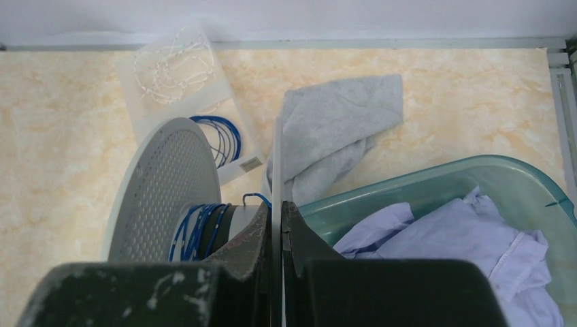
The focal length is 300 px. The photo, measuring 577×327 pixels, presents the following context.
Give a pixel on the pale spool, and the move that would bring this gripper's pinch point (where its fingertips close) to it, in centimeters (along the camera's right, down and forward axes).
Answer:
(167, 184), offset (-6.2, -1.0, 1.1)

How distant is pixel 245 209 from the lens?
7.41 inches

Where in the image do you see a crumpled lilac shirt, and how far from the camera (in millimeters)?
(463, 232), 332 millimeters

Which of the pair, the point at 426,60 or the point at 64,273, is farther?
the point at 426,60

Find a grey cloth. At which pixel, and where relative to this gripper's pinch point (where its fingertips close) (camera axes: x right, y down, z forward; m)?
(341,130), offset (0.081, -0.072, 0.284)

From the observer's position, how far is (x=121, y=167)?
20.68 inches

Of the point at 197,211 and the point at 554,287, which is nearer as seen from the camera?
the point at 197,211

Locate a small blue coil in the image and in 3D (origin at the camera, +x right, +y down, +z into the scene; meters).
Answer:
(220, 136), at (-0.116, -0.049, 0.503)

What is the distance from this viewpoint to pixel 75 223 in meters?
0.51

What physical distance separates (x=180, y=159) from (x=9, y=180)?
1.980 ft

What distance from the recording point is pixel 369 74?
1.641ft

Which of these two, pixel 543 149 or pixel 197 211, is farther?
pixel 543 149

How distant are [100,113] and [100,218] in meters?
0.21

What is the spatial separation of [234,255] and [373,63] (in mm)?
498

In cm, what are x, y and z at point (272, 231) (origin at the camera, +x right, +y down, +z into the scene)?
(-0.6, 2.3, 10.2)

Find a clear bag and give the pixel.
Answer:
(177, 75)

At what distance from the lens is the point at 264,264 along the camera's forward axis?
0.07 m

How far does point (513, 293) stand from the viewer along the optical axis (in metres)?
0.29

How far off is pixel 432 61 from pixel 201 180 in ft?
1.49

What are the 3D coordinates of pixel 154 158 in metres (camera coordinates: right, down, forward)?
(-0.067, -0.004, 0.146)

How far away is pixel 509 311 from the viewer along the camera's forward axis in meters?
0.29

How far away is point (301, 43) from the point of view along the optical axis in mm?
545
